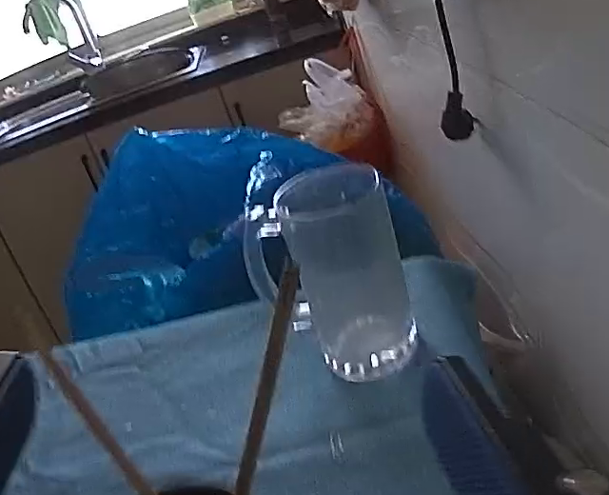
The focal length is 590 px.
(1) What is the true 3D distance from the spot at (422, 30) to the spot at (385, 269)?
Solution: 40.9 centimetres
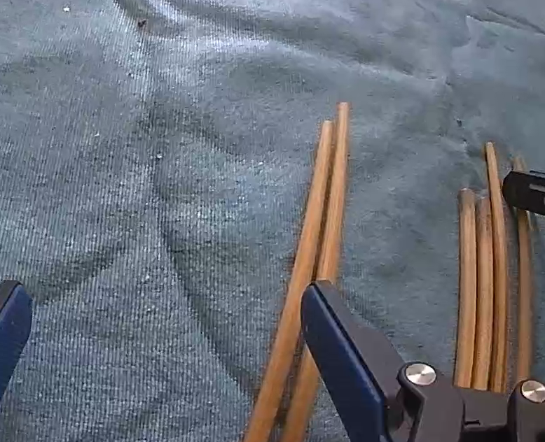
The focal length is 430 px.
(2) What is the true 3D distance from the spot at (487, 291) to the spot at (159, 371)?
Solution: 14.4 centimetres
